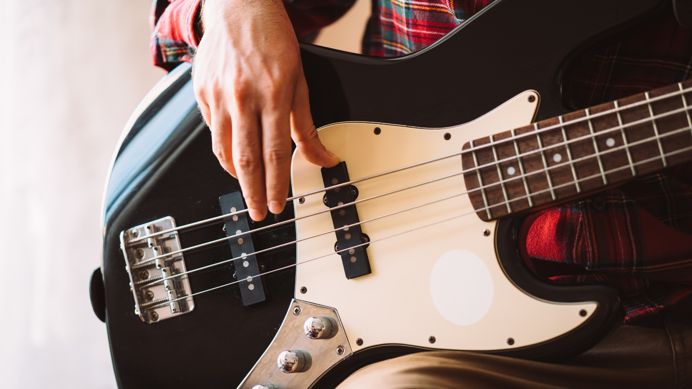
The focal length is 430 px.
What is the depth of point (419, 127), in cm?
34.3
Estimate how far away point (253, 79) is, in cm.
32.8
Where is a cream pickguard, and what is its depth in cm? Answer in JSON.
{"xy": [427, 256], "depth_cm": 33.9}
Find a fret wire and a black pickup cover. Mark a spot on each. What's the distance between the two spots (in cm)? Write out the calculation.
Fret wire: at (481, 183), depth: about 32.3 cm
Black pickup cover: at (345, 219), depth: about 35.5 cm
Gap across the image: about 10.6 cm
Depth gap = 35.5 - 32.3 = 3.2 cm
Straight-line distance = sqrt(gap across the image^2 + depth gap^2) = sqrt(10.6^2 + 3.2^2) = 11.1 cm
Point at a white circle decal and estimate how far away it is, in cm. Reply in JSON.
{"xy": [461, 287], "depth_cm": 33.1}
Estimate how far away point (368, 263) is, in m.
0.349
